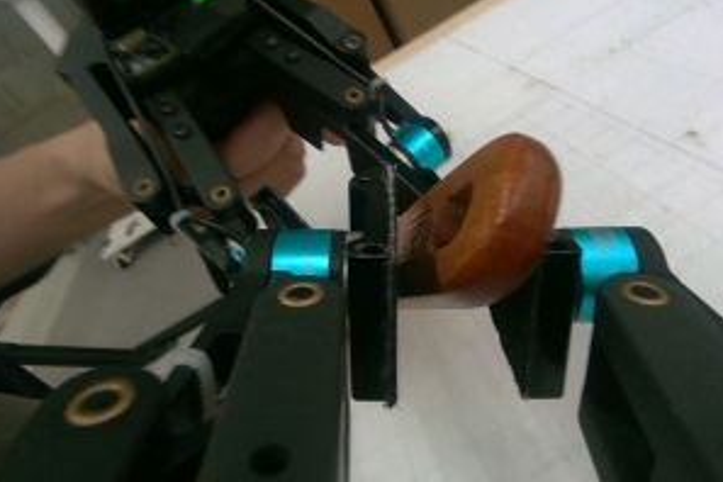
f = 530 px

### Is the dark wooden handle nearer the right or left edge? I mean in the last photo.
Right.

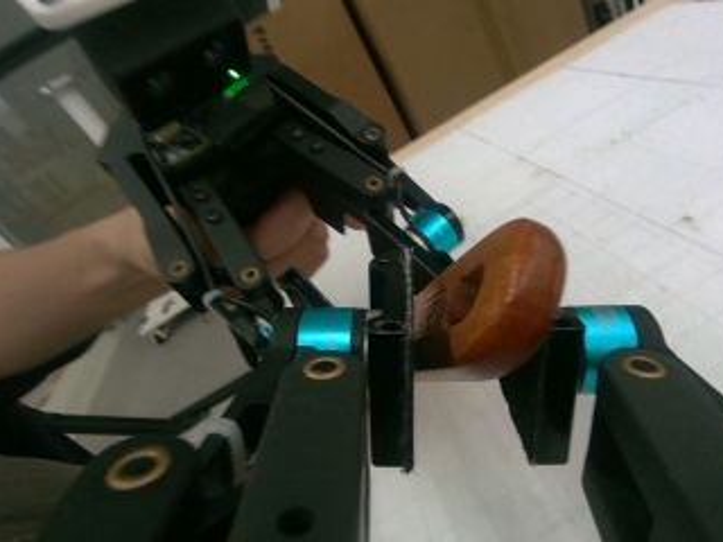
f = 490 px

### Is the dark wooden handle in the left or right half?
Right.

